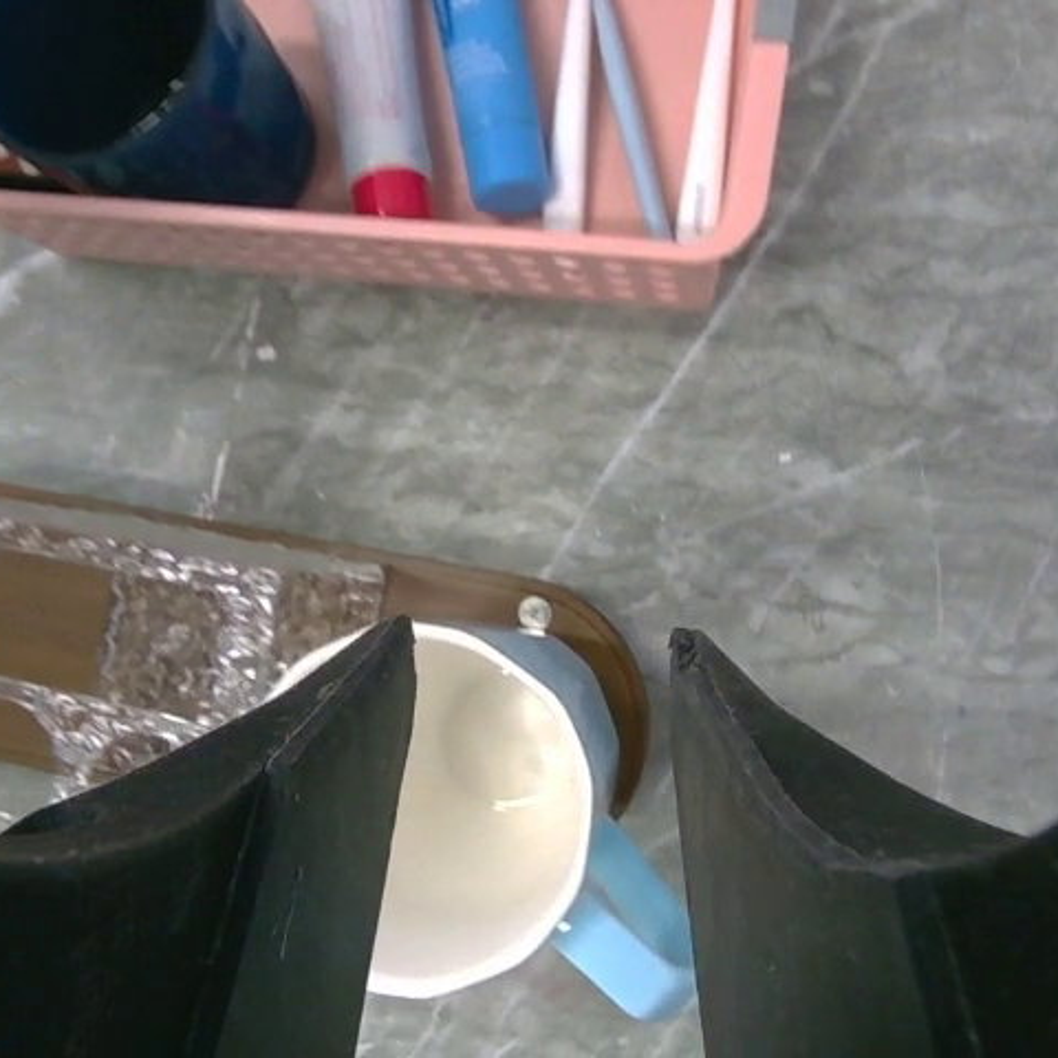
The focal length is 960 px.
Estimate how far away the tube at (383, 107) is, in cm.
34.2
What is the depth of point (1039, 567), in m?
0.327
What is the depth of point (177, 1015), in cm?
6.3
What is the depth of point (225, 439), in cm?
37.4
